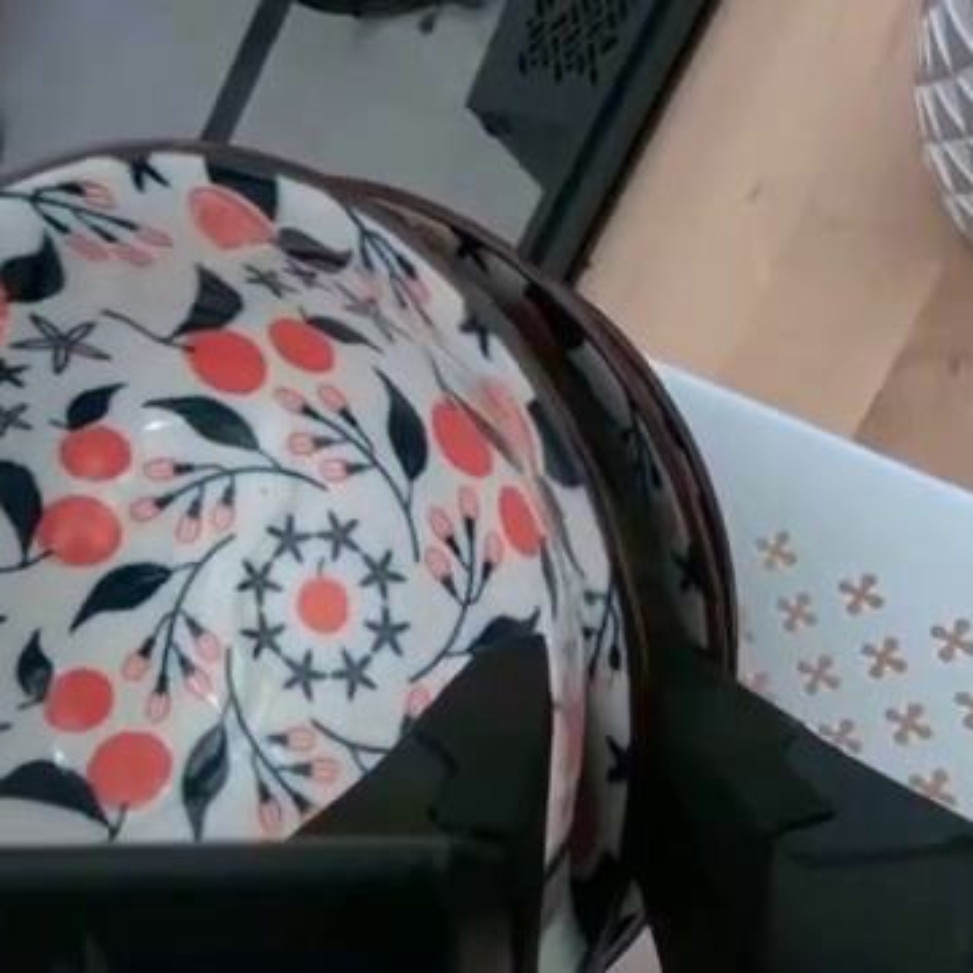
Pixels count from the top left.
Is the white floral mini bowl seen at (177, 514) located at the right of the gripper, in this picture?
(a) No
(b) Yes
(a) No

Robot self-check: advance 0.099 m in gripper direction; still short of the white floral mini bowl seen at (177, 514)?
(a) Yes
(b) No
(b) No

